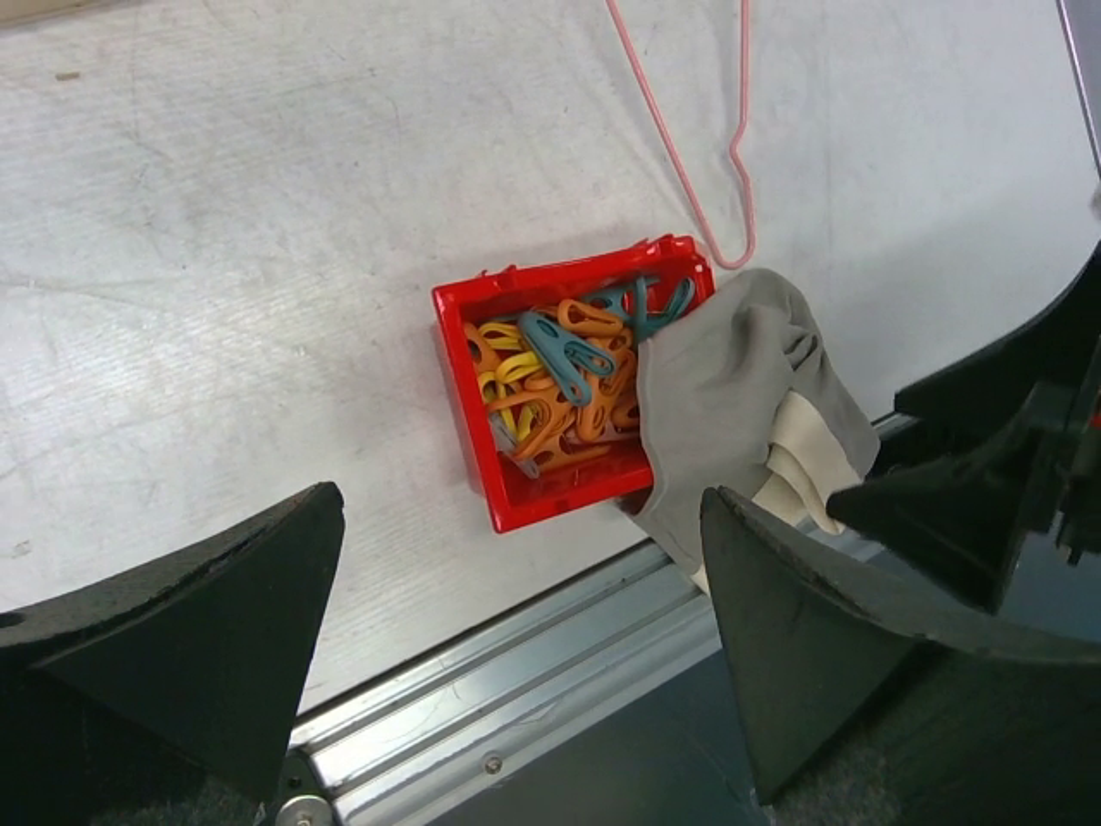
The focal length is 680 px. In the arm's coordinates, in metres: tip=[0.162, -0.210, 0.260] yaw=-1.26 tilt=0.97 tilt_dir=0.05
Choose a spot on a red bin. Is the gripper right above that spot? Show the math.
Red bin: pixel (568, 494)
Where the gripper would land: (390, 463)
Error right in the picture ≈ 0.075 m
Error up in the picture ≈ -0.012 m
Picture right, in the arm's axes = (cos(yaw), sin(yaw)) = (cos(-1.26), sin(-1.26)) = (0.306, -0.952)
Picture up, in the arm's axes = (-sin(yaw), cos(yaw)) = (0.952, 0.306)
Move = error right * picture right + error up * picture up = 0.075 * (0.306, -0.952) + (-0.012) * (0.952, 0.306) = (0.012, -0.075) m
Goal = tip + move = (0.162, -0.210) + (0.012, -0.075) = (0.174, -0.285) m
Length of the move = sqrt(0.012^2 + (-0.075)^2) = 0.076 m
Lined up (within 0.02 m)? 0.076 >= 0.02, so no
